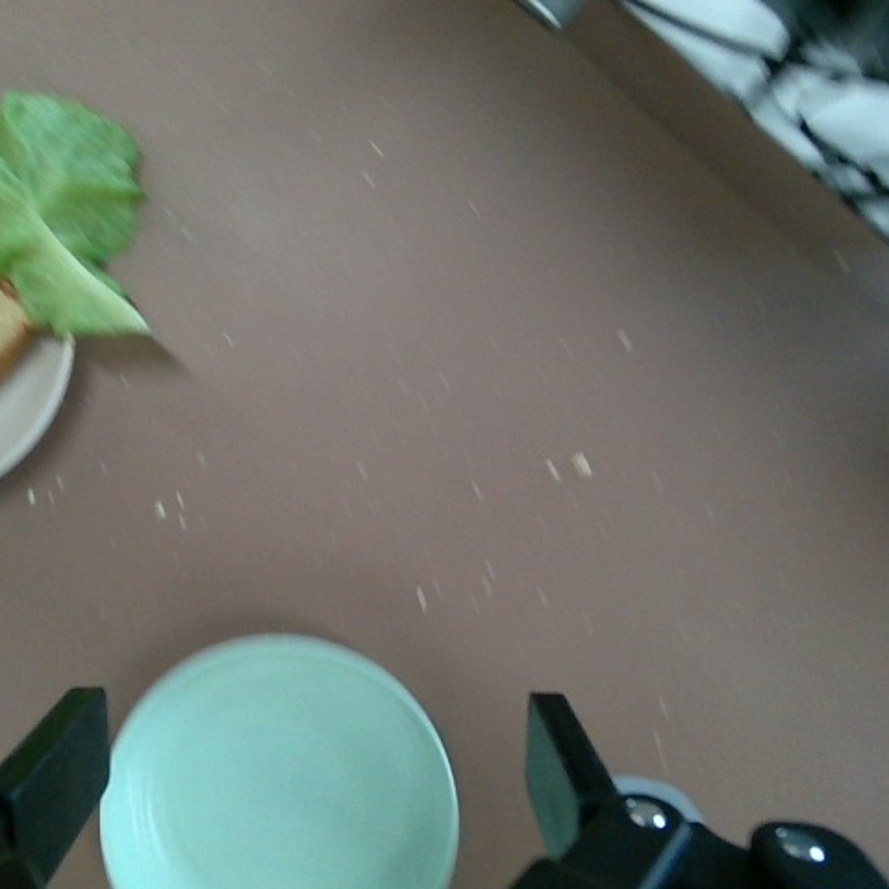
At what distance from the camera does the lettuce leaf appear? (Unit: centimeters) No need to be exact.
Answer:
40
Along the gripper's pointing direction, how far is the fingertip plane from the plate seen at (278, 763)? (Unit: centimeters) No need to be exact.
Answer:
24
Give the vertical distance between the gripper's pointing direction and the plate seen at (278, 763) in the hand-mounted camera view. (Unit: centimeters) No need to be exact.
Answer:
down by 15
sideways offset the lettuce leaf vs gripper
(Unit: centimeters) No need to be exact.
Answer:
left by 17
Is the plate seen at (278, 763) located on the left relative to the gripper in this image?
Answer:
yes
What's the tool-frame vertical offset between the gripper's line and the lettuce leaf? (Unit: centimeters) No need to be exact.
Answer:
up by 17
